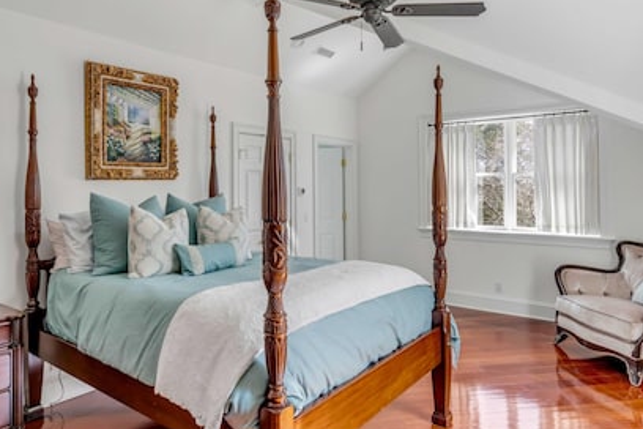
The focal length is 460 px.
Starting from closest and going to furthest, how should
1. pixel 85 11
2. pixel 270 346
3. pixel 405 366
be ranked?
pixel 270 346, pixel 405 366, pixel 85 11

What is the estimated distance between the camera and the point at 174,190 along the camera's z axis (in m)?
3.84

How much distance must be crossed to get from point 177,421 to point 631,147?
442 cm

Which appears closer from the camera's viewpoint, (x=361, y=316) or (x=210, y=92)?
(x=361, y=316)

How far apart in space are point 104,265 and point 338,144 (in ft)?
11.8

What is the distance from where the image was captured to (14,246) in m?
2.85

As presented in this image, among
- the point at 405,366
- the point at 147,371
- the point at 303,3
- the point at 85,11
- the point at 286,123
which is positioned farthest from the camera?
the point at 286,123

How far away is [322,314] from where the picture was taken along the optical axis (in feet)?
6.88

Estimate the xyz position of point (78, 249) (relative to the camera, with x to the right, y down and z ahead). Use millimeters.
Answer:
(-1517, 214, 2840)

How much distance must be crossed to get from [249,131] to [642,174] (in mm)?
3647

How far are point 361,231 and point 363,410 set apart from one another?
13.3 feet

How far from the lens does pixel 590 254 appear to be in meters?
4.62

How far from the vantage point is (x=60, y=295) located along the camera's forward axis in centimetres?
270

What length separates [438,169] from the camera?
289 centimetres

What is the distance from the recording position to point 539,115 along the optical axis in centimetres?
475

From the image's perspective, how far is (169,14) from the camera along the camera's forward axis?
3335mm

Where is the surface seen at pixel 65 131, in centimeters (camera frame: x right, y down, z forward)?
(-177, -57, 308)

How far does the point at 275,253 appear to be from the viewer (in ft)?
5.61

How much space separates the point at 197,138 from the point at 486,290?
3.50 metres

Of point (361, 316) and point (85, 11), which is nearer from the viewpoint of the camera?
point (361, 316)

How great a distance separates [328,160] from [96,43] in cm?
342

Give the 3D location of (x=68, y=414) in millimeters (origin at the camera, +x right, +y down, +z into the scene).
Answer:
(-1600, 1249, 2956)

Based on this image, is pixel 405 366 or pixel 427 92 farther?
pixel 427 92
